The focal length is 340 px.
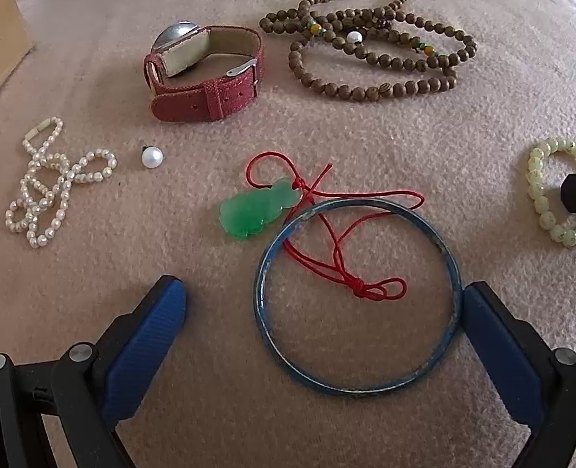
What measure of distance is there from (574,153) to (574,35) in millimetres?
173

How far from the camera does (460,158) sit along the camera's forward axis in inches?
5.18

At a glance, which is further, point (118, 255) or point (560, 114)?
point (560, 114)

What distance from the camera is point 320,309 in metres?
0.110

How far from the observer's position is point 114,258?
11.8 centimetres

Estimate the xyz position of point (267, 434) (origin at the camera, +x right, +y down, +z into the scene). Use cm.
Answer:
(-0.8, 6.3, 9.4)

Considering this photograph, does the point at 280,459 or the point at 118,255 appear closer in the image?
the point at 280,459

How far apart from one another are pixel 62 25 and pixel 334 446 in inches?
12.78

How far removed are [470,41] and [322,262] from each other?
15.1 cm

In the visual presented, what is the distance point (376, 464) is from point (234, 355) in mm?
58

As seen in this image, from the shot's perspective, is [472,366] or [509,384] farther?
[472,366]

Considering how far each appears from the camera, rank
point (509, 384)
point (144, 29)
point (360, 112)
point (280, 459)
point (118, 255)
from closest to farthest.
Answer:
1. point (509, 384)
2. point (280, 459)
3. point (118, 255)
4. point (360, 112)
5. point (144, 29)

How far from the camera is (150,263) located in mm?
117

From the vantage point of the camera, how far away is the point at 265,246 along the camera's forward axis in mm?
119

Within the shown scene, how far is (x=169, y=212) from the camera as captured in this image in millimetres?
125

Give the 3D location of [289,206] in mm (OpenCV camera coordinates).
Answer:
(1, -10, 124)

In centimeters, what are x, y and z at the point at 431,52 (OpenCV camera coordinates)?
(7.7, -9.7, 15.6)

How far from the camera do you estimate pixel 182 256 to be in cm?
11.8

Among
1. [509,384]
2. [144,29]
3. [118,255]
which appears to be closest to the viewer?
[509,384]

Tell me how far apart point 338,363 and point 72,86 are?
19.9cm

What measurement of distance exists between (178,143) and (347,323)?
9.9cm

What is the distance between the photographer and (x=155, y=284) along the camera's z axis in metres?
0.105

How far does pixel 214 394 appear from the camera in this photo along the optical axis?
0.100 m
